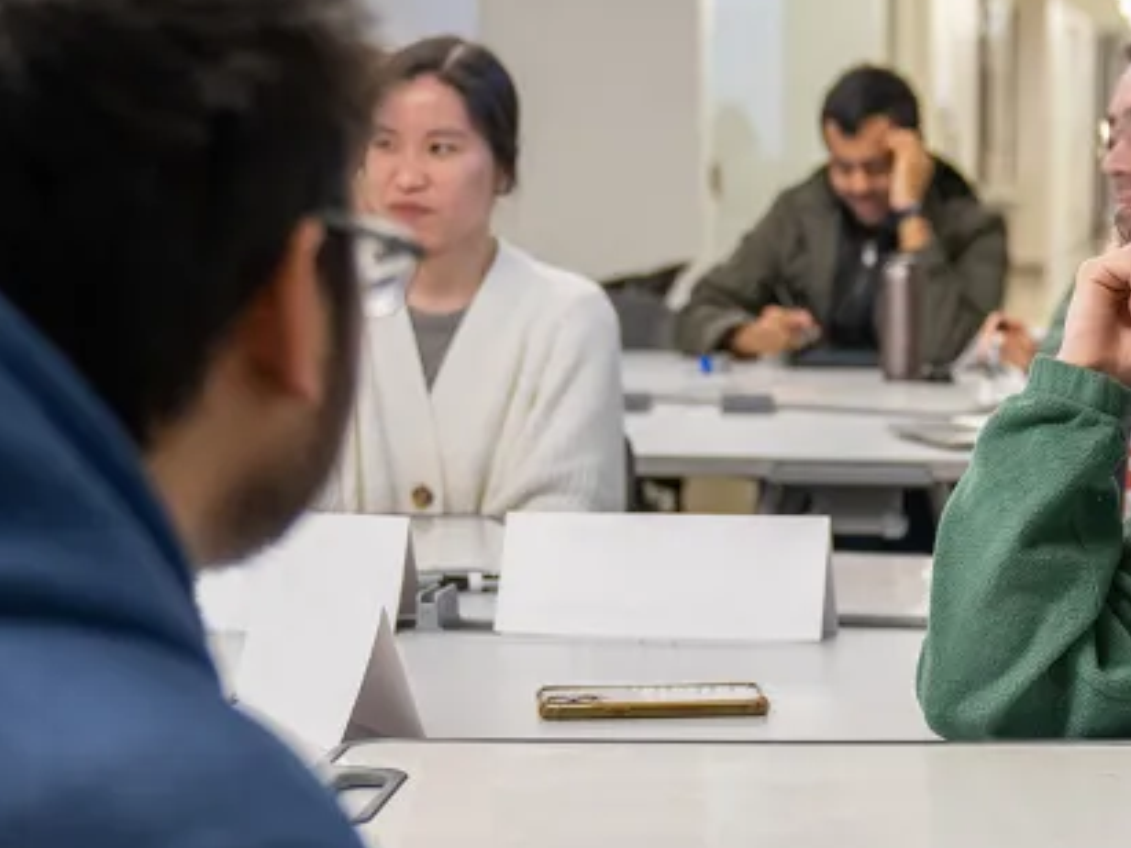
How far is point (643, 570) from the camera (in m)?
2.521
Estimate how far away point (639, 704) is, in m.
2.172
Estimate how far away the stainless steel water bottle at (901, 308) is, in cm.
512.1
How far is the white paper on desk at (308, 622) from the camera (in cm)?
201.2
